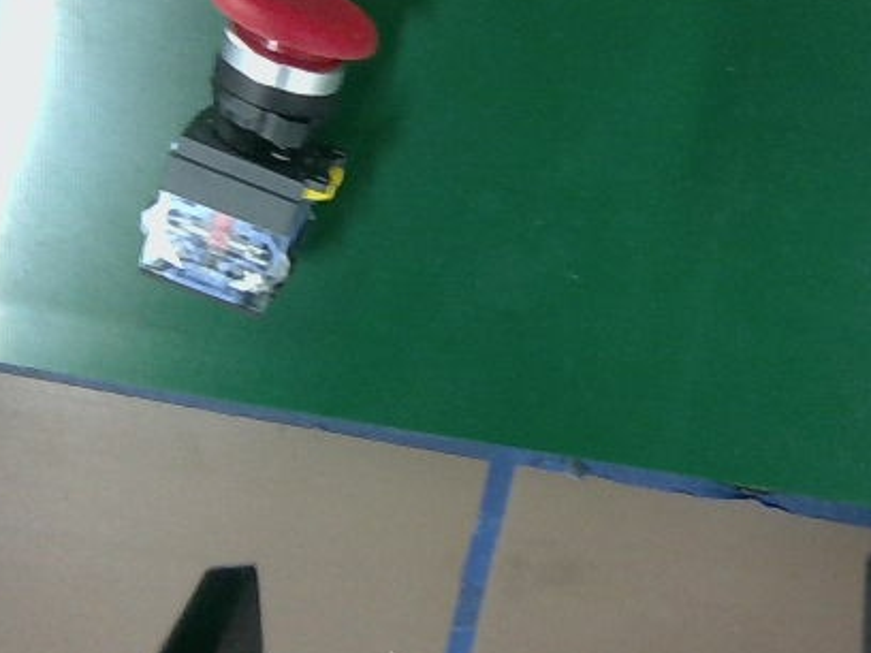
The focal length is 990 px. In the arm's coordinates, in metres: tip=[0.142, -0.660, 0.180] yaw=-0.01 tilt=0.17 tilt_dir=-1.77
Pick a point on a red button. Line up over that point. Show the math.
Red button: at (299, 22)
Spot straight below the gripper: (539, 319)
Gap right in the image ≈ -0.055 m
Gap up in the image ≈ 0.082 m
Image right, in the arm's axes = (cos(yaw), sin(yaw)) = (cos(-0.01), sin(-0.01)) = (1.000, -0.010)
Image up, in the arm's axes = (-sin(yaw), cos(yaw)) = (0.010, 1.000)
Move = gap right * image right + gap up * image up = -0.055 * (1.000, -0.010) + 0.082 * (0.010, 1.000) = (-0.054, 0.083) m
New position = tip + move = (0.142, -0.660) + (-0.054, 0.083) = (0.088, -0.577) m
Length of the move = sqrt((-0.054)^2 + 0.083^2) = 0.099 m
Already lined up (within 0.02 m)? 0.099 >= 0.02, so no
